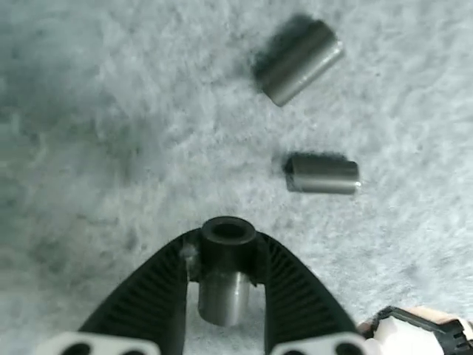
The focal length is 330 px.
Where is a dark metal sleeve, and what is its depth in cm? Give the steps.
Position in the image: (318, 49)
Edge pixels: (266, 93), (333, 34)
Apparent span = √((333 - 266)² + (93 - 34)²) = 89 px
True span ≈ 3.4 cm
Depth = focal length × true span / apparent span = 330 × 3.4 / 89 = 12.6 cm
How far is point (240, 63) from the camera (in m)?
0.146
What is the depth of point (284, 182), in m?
0.180
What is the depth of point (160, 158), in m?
0.169
